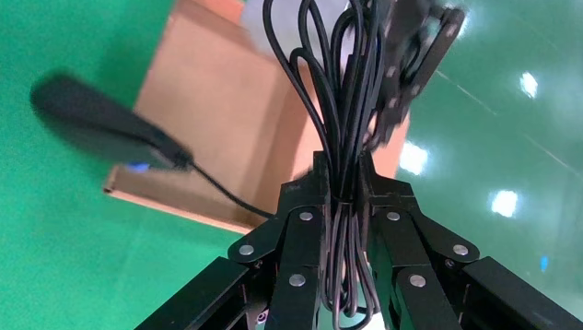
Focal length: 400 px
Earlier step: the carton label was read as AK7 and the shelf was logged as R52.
How far does the surface at x=191, y=240 lie from the point of view of this shot? Answer in a sentence. Measured from the camera, the surface at x=191, y=240 is 47.3 centimetres away.
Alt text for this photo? A black gripper holds a bundle of black cable above an open cardboard box on a shiny green surface.
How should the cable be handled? Grip gently and avoid snagging the loops.
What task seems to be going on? Moving a corded item into or out of a box.
The box located at x=230, y=111 or the surface at x=576, y=143: which one is farther away from the camera? Answer in a sentence. Of the two, the box located at x=230, y=111 and the surface at x=576, y=143, the farther is the surface at x=576, y=143.
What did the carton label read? The carton label read AK7.
